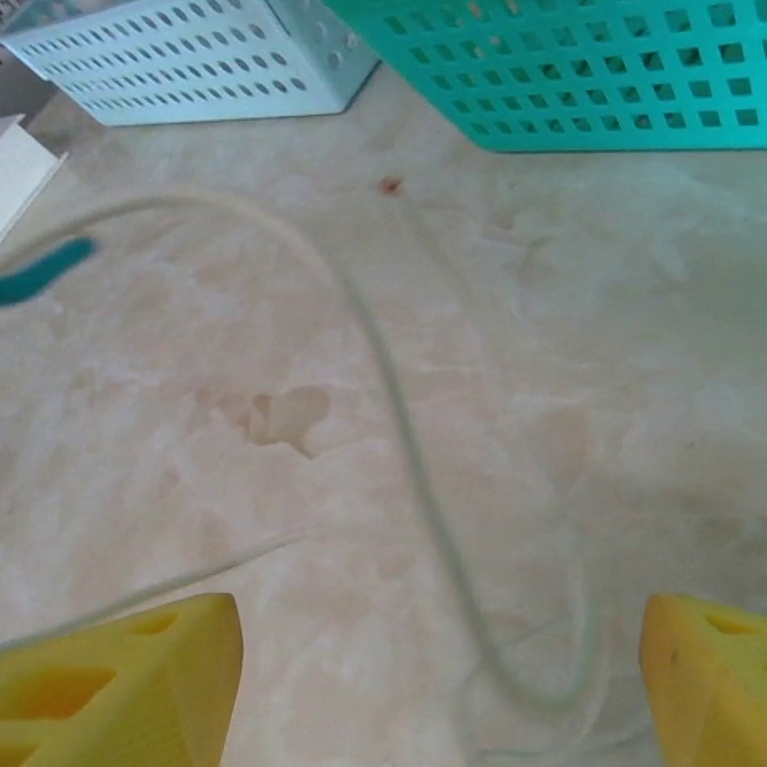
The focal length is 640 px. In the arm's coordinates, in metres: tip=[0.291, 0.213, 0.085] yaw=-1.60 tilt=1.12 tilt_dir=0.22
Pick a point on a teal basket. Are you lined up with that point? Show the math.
Teal basket: pixel (696, 74)
Spot straight below the gripper: (581, 698)
Offset right in the image ≈ 0.065 m
Offset up in the image ≈ 0.144 m
Image right, in the arm's axes = (cos(yaw), sin(yaw)) = (cos(-1.60), sin(-1.60)) = (-0.029, -1.000)
Image up, in the arm's axes = (-sin(yaw), cos(yaw)) = (1.000, -0.029)
Move = offset right × image right + offset up × image up = 0.065 × (-0.029, -1.000) + 0.144 × (1.000, -0.029) = (0.142, -0.069) m
Target = tip + move = (0.291, 0.213) + (0.142, -0.069) = (0.433, 0.144) m
Length of the move = √(0.142² + (-0.069)²) = 0.158 m
Lined up (within 0.02 m)? 0.158 ≥ 0.02, so no
